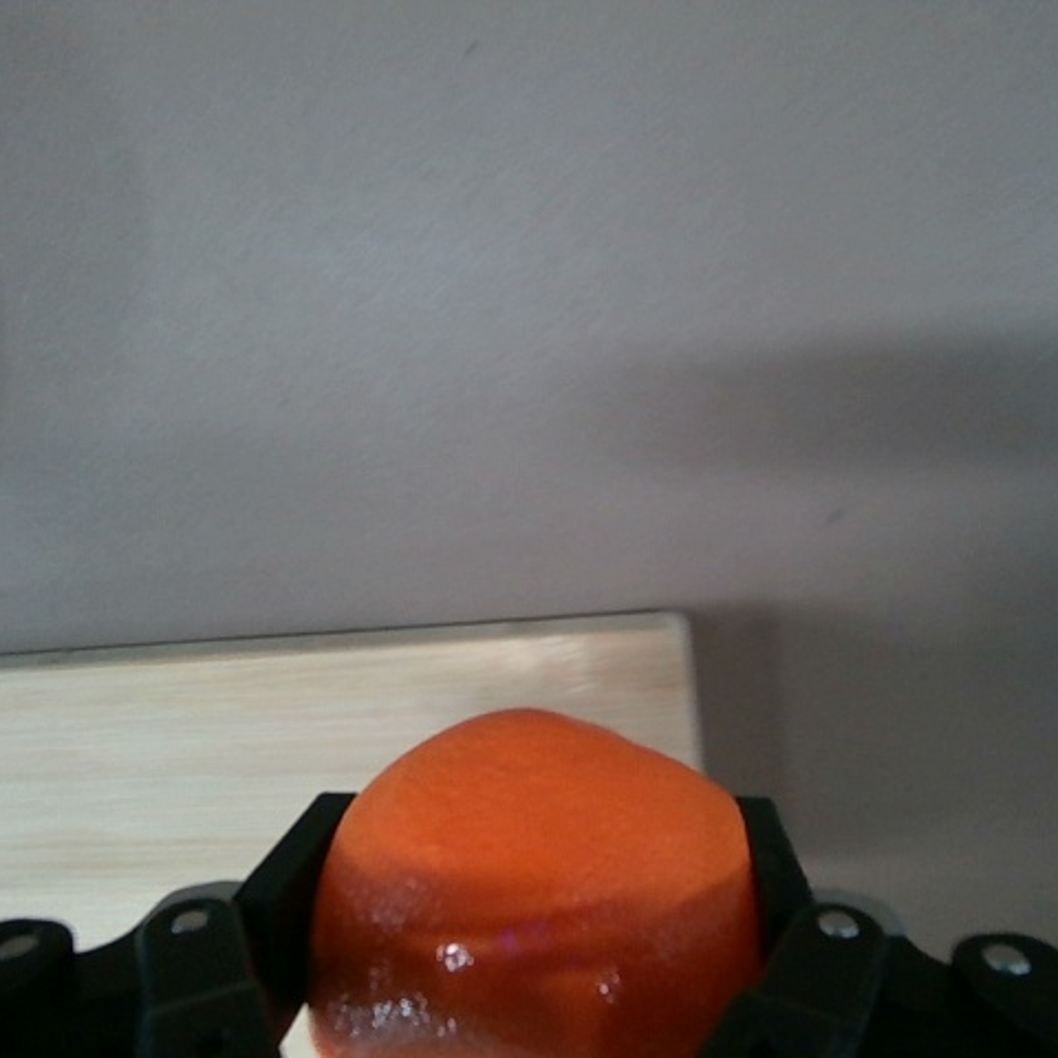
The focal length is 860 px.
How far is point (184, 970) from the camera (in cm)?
9.8
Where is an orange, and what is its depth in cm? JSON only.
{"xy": [525, 882], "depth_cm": 11.1}
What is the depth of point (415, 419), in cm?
22.9
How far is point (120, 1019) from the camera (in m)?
0.101
